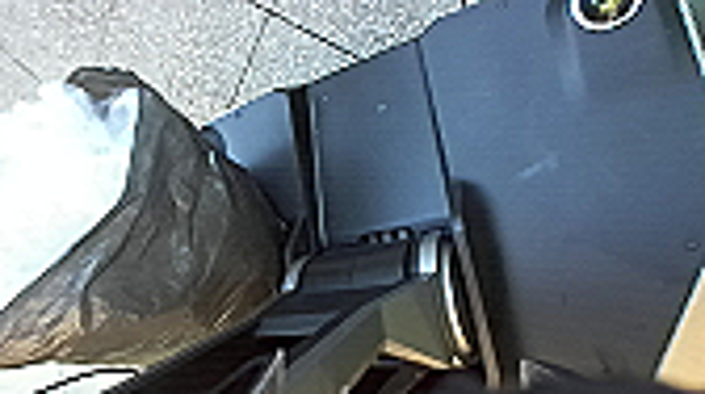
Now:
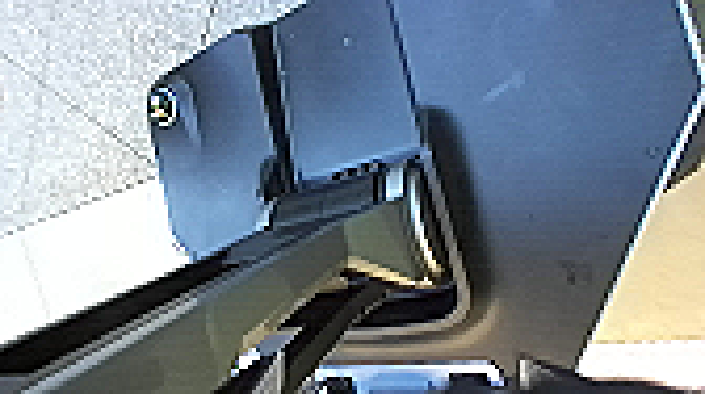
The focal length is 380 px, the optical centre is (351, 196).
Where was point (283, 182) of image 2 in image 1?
[310, 238]
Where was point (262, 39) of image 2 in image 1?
[298, 99]
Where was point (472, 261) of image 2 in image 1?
[501, 340]
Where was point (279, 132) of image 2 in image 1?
[308, 189]
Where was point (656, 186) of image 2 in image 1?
[698, 278]
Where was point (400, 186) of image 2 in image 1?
[434, 263]
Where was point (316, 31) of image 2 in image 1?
[352, 96]
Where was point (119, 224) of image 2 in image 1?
hidden
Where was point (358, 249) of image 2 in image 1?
[394, 332]
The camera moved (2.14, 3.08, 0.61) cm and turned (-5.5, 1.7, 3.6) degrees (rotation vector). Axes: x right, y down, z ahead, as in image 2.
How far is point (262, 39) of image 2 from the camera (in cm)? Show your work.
In image 1: (298, 99)
Lens distortion: small
With the camera's turn undone = (298, 99) rotated by (5.5, -1.7, -3.6) degrees = (277, 63)
Disparity in y = 63 − 39 = 24 px
Pixels from centre = 63 − 196 = -133 px
Depth = (focal length × move down − pixels from centre × move ahead) / disparity = (380 × 3.08 − (-133) × 0.61) / 24 = (1170.4 − (-81.13)) / 24 = 1251.53 / 24 = 52.1 cm
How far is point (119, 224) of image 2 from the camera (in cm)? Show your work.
In image 1: hidden, so can't triangulate
Depth ≈ 110.6 cm
